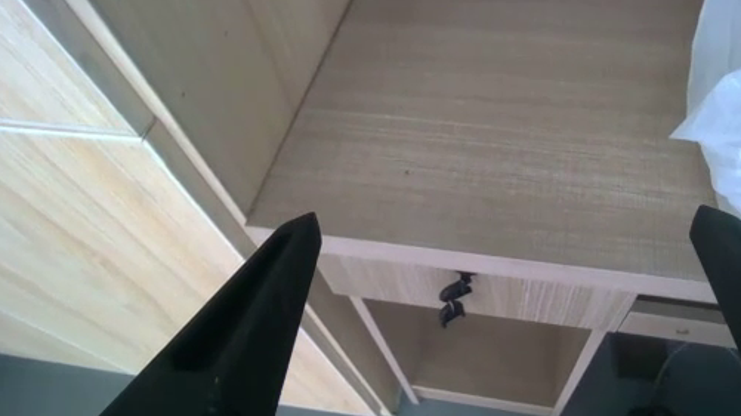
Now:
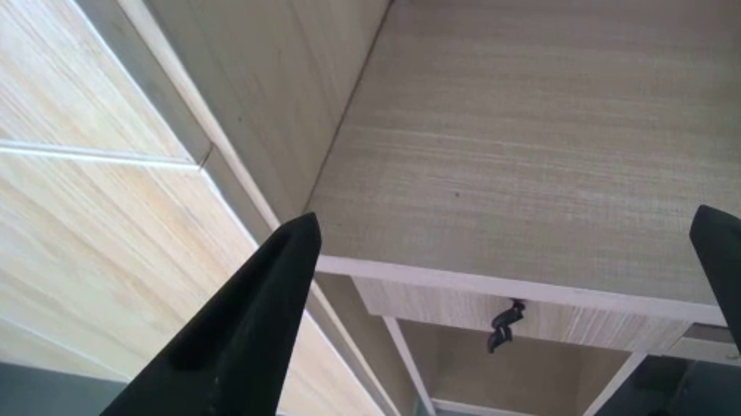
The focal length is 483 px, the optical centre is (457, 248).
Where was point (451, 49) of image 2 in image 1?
[411, 36]
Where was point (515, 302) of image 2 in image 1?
[462, 275]
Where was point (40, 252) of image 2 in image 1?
[9, 231]
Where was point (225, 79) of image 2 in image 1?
[165, 56]
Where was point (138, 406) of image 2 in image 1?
on the gripper
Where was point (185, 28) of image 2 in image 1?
[119, 5]
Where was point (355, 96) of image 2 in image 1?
[316, 82]
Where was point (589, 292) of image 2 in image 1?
[528, 262]
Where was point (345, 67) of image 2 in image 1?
[304, 53]
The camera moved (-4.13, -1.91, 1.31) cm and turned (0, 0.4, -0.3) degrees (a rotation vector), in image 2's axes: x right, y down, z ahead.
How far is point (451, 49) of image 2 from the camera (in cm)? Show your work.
Same point in image 1: (411, 36)
Lens distortion: small
With the camera's turn undone = (411, 36) rotated by (0, -0.4, 0.3) degrees = (409, 36)
Disparity in x = 409 − 451 = -42 px
Pixels from centre = 409 − 457 = -48 px
Depth = (focal length × move right − pixels from centre × move ahead) ÷ disparity = (483 × (-4.13) − (-48) × 1.31) ÷ (-42) = (-1994.79 − (-62.88)) ÷ (-42) = -1931.91 ÷ (-42) = 46.0 cm
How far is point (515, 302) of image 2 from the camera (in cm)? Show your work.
Same point in image 1: (462, 275)
Lens distortion: small
With the camera's turn undone = (462, 275) rotated by (0, -0.4, 0.3) degrees = (458, 275)
Disparity in x = 458 − 515 = -57 px
Pixels from centre = 458 − 457 = 1 px
Depth = (focal length × move right − pixels from centre × move ahead) ÷ disparity = (483 × (-4.13) − 1 × 1.31) ÷ (-57) = (-1994.79 − 1.31) ÷ (-57) = -1996.1 ÷ (-57) = 35.0 cm
